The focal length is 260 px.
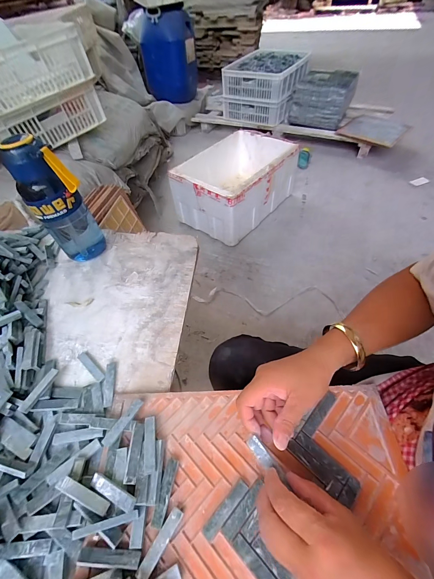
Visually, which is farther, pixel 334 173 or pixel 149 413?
pixel 334 173

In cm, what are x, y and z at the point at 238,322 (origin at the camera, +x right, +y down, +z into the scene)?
(7.8, 11.7, 93.9)

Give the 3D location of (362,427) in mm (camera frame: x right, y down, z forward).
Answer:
(180, 170, 325)

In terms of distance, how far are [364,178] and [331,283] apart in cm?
79.9

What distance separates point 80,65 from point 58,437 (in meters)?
1.00

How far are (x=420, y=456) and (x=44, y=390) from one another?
47.1 centimetres

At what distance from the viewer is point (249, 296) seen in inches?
39.46

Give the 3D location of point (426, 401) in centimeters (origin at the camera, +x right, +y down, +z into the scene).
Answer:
(26.0, 13.9, 32.6)

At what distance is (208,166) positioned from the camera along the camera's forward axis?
1306mm

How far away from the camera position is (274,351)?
1.453 feet

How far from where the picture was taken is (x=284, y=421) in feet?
0.88

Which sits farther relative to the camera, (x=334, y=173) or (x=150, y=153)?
(x=334, y=173)

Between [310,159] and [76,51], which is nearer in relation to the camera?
[76,51]

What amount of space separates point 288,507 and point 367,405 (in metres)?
0.18

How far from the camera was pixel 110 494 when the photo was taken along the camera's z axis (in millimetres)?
288

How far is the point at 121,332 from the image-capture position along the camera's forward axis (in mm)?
434

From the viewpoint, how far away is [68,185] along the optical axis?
423 millimetres

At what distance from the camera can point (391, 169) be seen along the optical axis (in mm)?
1451

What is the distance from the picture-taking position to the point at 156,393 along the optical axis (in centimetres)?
36.8

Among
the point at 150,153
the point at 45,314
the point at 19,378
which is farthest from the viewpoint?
the point at 150,153

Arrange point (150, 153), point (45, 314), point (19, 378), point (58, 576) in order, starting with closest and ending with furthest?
1. point (58, 576)
2. point (19, 378)
3. point (45, 314)
4. point (150, 153)

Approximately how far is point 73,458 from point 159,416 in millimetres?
108

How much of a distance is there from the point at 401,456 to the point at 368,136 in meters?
1.80
